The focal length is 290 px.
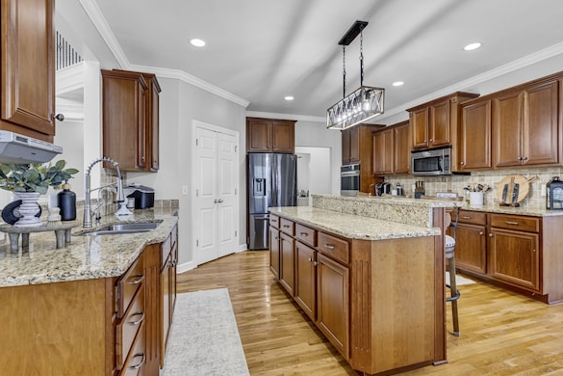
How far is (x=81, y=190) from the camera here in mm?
2969

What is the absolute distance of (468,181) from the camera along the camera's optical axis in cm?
413

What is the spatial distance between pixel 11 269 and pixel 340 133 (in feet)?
20.4

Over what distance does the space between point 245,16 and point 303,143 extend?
3887mm

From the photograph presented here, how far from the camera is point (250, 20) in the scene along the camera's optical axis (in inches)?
104

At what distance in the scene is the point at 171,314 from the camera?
2.18 meters

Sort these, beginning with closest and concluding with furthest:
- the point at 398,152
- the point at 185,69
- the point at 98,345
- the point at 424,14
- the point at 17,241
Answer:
the point at 98,345 → the point at 17,241 → the point at 424,14 → the point at 185,69 → the point at 398,152

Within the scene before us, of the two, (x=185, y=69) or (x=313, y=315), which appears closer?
(x=313, y=315)

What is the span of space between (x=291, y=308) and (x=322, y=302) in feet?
2.49

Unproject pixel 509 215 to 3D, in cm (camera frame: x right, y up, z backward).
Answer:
(244, -29, -309)

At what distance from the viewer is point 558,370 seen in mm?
1820

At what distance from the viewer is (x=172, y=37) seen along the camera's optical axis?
9.69ft

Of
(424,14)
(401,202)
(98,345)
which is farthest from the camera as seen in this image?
(424,14)

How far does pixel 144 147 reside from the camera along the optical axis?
10.1 feet

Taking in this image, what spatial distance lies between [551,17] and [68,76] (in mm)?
4827

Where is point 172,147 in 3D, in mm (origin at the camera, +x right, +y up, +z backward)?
(-1460, 535, -3870)

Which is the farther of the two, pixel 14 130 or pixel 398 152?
pixel 398 152

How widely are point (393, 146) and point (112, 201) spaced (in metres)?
4.54

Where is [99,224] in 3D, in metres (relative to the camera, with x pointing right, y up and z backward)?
(-1.37, -0.27, -2.16)

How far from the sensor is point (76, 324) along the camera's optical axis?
37.8 inches

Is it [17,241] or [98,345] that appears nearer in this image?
[98,345]

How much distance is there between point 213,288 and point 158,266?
5.82ft

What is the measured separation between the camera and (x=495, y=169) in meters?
3.54
